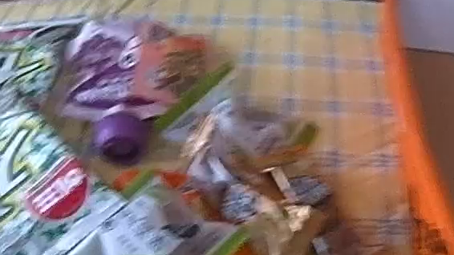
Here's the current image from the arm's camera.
The physical width of the purple cap comes out to 1.3 inches.
From where the picture was taken, the purple cap is about 10.6 inches away.
